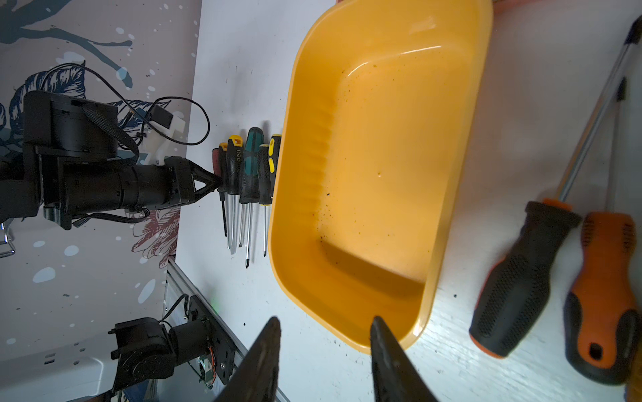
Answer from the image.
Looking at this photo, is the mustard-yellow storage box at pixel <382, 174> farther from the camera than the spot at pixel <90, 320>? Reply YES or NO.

NO

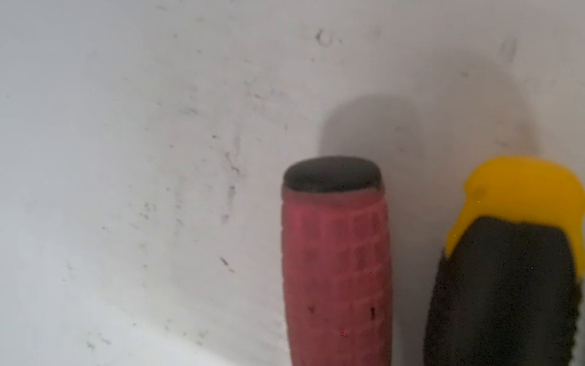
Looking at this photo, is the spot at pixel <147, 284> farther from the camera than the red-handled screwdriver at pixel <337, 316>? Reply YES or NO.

YES

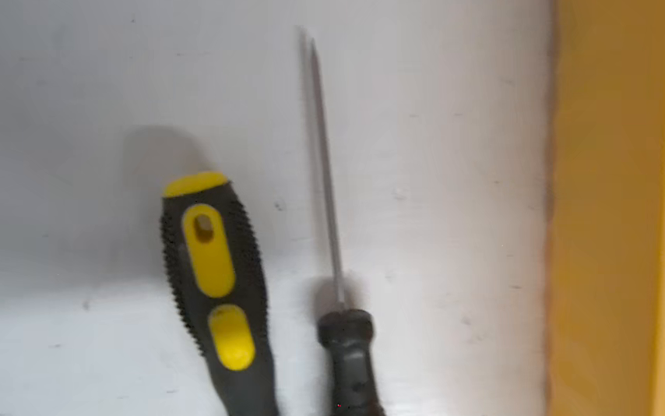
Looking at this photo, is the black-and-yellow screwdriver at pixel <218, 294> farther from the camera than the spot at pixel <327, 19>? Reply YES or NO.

NO

